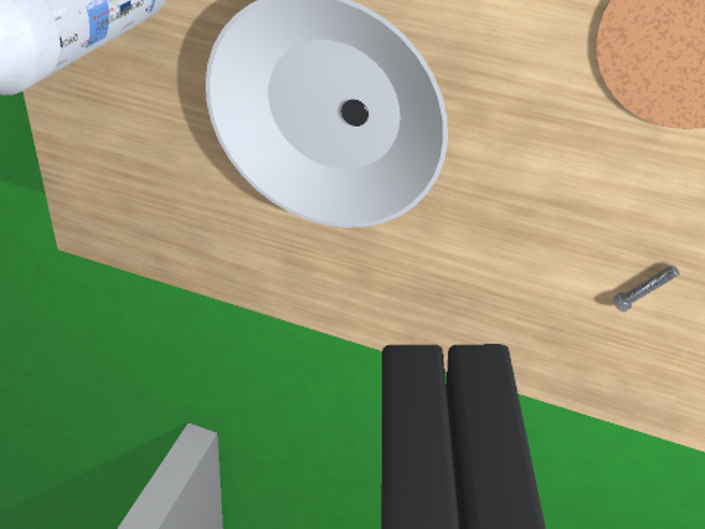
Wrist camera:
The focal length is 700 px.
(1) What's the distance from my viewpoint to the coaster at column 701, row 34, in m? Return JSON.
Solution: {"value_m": 0.349}
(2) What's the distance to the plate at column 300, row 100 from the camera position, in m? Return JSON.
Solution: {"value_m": 0.457}
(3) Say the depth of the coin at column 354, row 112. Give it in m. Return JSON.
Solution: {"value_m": 0.446}
